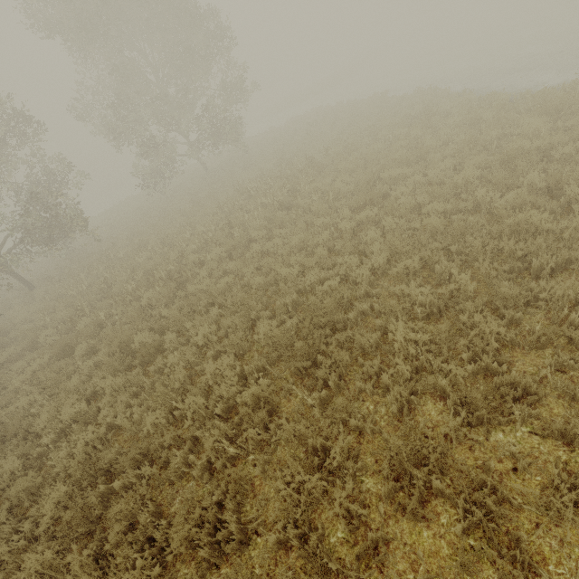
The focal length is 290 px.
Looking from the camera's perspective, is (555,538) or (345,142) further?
(345,142)

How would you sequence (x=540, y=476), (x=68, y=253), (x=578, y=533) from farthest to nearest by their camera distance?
(x=68, y=253) > (x=540, y=476) > (x=578, y=533)

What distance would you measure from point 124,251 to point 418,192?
1409 cm

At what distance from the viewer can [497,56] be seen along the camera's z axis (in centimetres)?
1902

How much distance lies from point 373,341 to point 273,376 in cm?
193

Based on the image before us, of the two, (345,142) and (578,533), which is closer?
(578,533)

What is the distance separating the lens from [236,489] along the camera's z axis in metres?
3.92

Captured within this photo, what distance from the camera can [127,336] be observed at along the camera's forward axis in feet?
25.8

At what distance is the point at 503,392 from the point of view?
12.0 ft

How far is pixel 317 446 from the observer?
383cm

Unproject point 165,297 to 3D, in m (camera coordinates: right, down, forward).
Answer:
(-3.86, 0.24, 8.98)

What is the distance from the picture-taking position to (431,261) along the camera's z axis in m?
5.93

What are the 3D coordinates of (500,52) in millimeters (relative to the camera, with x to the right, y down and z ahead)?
(14332, -16111, 19641)

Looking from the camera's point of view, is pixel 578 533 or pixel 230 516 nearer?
pixel 578 533

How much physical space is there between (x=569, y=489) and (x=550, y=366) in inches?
57.7

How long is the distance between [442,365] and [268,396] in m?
2.64

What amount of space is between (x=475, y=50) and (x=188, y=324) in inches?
1251

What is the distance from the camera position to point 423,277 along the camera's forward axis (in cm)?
599

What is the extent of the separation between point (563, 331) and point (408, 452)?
2.57 metres

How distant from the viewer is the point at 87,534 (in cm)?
457

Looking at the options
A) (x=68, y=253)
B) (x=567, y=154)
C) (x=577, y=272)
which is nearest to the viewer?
(x=577, y=272)

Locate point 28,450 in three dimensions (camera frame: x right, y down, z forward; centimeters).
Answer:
(-567, 349, 629)

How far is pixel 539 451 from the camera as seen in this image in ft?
10.6
